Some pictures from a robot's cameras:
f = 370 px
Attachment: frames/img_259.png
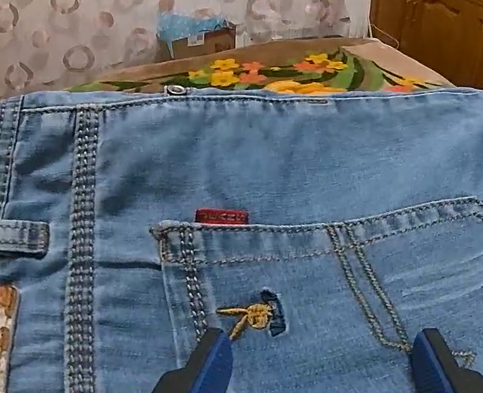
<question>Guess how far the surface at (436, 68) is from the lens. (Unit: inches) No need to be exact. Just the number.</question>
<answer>61</answer>
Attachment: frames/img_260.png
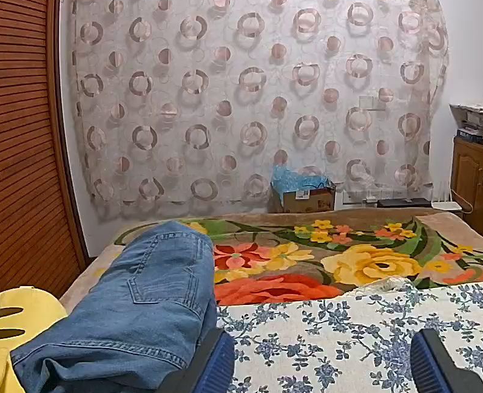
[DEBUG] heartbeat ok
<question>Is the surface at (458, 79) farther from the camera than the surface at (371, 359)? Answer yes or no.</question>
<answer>yes</answer>
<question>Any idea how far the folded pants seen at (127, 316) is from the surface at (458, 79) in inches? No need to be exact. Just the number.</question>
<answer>93</answer>
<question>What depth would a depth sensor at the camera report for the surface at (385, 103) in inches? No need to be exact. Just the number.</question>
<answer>81</answer>
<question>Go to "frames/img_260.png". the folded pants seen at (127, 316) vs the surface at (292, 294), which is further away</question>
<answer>surface at (292, 294)</answer>
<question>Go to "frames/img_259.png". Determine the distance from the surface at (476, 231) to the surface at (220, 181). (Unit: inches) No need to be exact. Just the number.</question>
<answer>4</answer>
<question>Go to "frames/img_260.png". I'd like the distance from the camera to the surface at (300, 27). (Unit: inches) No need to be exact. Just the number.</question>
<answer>78</answer>
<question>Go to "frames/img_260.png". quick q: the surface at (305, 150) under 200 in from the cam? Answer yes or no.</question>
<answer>yes</answer>
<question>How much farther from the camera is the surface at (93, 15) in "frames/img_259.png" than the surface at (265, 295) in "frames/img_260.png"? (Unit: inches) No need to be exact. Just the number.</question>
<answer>20</answer>
